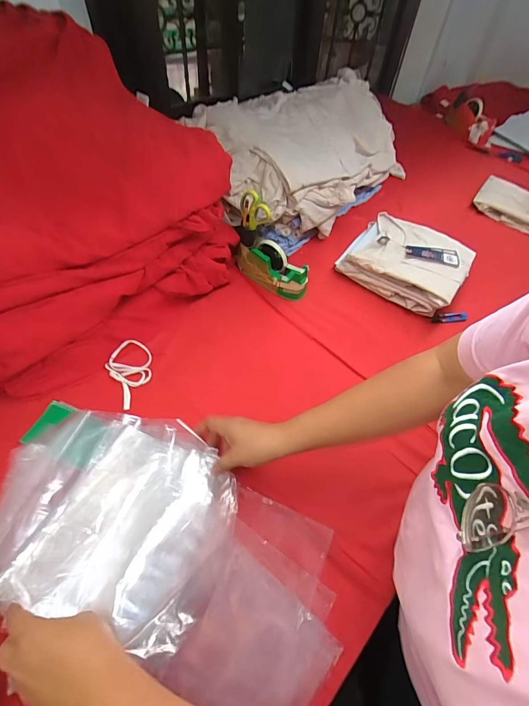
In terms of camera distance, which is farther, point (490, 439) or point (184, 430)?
point (184, 430)

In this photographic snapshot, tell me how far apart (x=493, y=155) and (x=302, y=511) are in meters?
1.621

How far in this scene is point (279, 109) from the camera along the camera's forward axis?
83.2cm

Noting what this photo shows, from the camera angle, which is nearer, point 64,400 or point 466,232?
point 64,400

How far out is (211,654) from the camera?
0.423 meters

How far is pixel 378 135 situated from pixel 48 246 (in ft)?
3.156

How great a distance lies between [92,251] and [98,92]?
27.8 cm

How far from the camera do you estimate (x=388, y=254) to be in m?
0.821

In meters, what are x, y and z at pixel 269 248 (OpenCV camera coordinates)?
(0.010, -0.234, 0.758)

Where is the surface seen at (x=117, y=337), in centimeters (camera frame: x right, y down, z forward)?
(-28.2, -3.0, 64.9)

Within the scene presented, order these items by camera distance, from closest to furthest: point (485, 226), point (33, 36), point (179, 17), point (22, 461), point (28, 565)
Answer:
point (28, 565)
point (22, 461)
point (33, 36)
point (485, 226)
point (179, 17)

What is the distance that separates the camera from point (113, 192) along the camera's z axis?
0.563 m

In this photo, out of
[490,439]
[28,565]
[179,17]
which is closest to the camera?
[490,439]

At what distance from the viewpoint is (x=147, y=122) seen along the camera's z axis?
56.8cm

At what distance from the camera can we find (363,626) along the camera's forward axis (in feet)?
1.482

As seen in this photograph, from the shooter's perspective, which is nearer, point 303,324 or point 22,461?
point 22,461

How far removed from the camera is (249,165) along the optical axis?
737mm

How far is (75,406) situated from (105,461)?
0.480ft

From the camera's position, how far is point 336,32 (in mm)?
1590

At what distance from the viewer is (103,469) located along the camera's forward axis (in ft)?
1.567

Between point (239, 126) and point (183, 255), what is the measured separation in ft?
1.089

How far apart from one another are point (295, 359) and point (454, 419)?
453 millimetres

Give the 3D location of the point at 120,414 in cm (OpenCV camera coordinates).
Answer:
(-24.7, 10.5, 58.0)
